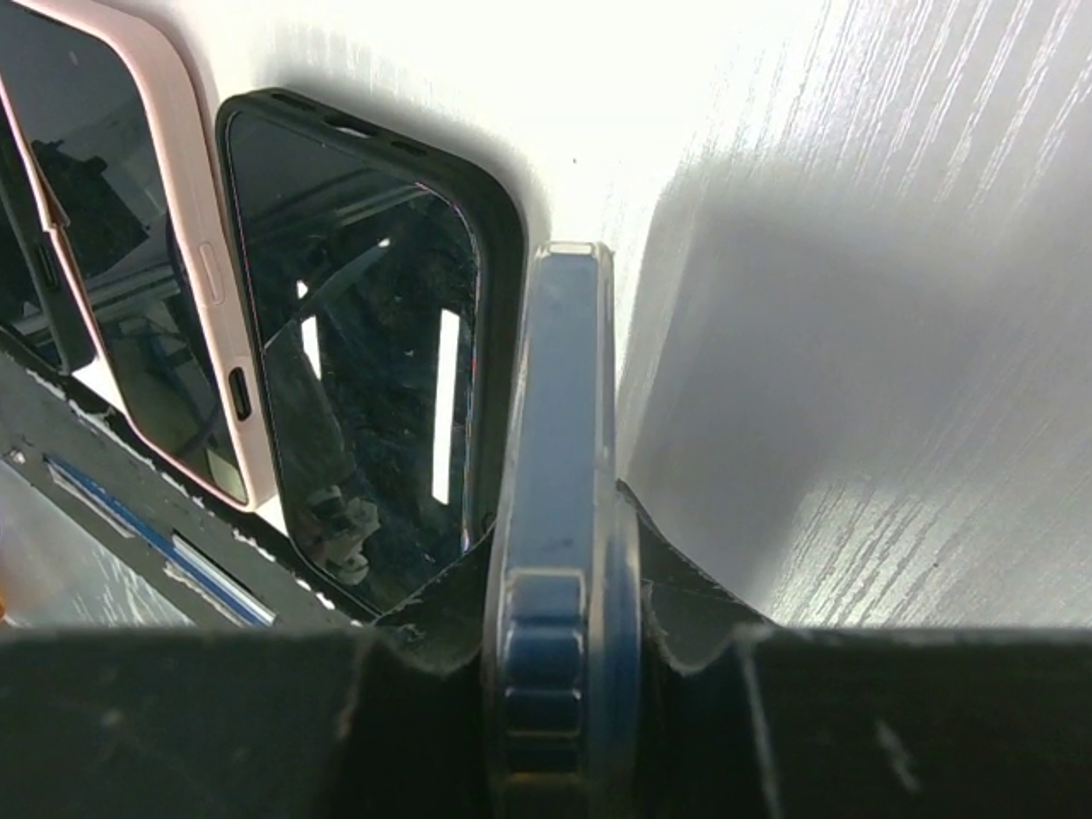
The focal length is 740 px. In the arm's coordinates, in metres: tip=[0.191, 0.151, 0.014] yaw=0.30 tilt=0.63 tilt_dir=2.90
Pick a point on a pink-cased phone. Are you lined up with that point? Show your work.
Pink-cased phone: pixel (132, 38)
Going straight down, the gripper lands at: (597, 472)
Offset right in the picture: about -0.115 m
Offset up in the picture: about 0.078 m
Picture right, in the arm's axes = (cos(yaw), sin(yaw)) = (cos(0.30), sin(0.30)) = (0.955, 0.296)
Picture up, in the arm's axes = (-sin(yaw), cos(yaw)) = (-0.296, 0.955)
Move = offset right * picture right + offset up * picture up = -0.115 * (0.955, 0.296) + 0.078 * (-0.296, 0.955) = (-0.133, 0.040) m
Goal = tip + move = (0.191, 0.151) + (-0.133, 0.040) = (0.058, 0.191) m
Length of the move = sqrt((-0.133)^2 + 0.040^2) = 0.139 m
Lined up (within 0.02 m)? 0.139 >= 0.02, so no
